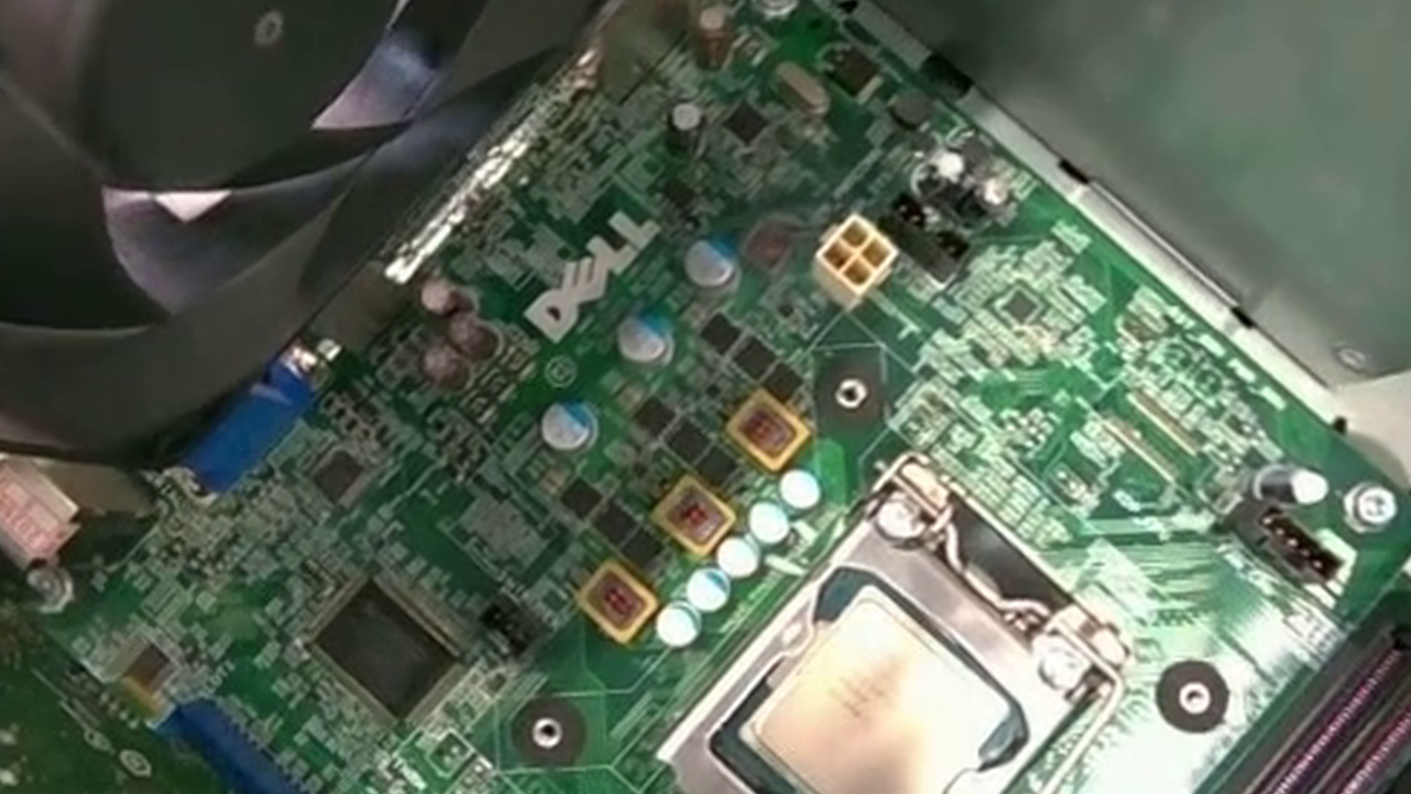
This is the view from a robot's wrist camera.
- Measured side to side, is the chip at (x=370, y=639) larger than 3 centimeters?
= no
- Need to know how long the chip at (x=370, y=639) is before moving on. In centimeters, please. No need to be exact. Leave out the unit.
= 2
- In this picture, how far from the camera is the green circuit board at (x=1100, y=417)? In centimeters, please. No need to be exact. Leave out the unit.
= 19
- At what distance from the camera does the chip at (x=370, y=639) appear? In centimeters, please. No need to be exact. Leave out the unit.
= 19
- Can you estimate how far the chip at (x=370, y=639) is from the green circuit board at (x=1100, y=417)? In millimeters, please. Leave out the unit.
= 128
